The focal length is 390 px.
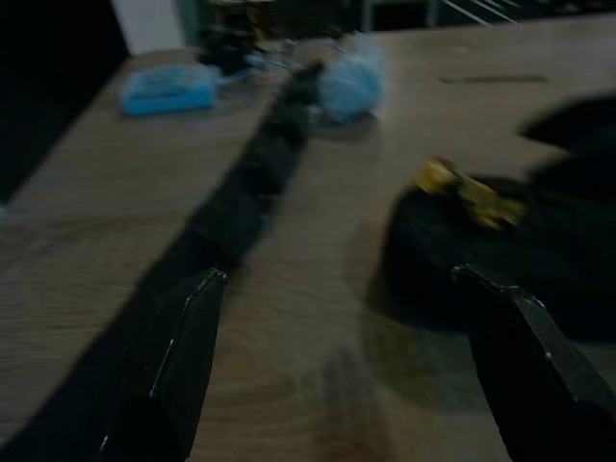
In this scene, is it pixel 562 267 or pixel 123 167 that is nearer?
pixel 562 267

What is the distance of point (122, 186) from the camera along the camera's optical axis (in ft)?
0.890

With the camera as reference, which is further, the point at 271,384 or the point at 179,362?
the point at 271,384

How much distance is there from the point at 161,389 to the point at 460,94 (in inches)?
13.88

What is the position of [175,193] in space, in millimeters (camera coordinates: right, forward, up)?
(-91, 260, 23)

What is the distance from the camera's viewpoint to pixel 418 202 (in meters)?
0.175

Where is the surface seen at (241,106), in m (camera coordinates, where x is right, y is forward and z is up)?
(-0.065, 0.355, 0.110)

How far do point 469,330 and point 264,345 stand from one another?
0.313 ft

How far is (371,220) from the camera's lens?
227mm

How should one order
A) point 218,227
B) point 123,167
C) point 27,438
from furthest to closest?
point 123,167 > point 218,227 > point 27,438

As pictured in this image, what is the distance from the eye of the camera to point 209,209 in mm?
201

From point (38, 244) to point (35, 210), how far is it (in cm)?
4.0

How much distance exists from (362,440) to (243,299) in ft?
0.268

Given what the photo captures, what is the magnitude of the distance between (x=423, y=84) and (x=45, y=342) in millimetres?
347

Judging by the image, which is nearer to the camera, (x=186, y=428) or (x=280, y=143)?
(x=186, y=428)

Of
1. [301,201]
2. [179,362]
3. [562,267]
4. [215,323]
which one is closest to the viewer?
[179,362]

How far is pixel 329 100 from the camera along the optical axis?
0.309 meters

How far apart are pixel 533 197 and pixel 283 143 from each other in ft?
0.478

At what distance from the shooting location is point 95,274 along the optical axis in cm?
20.9

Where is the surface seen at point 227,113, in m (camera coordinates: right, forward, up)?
(-0.075, 0.347, 0.102)

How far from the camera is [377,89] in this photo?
30.5 cm

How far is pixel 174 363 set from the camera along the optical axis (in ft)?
0.230

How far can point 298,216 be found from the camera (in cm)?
23.3
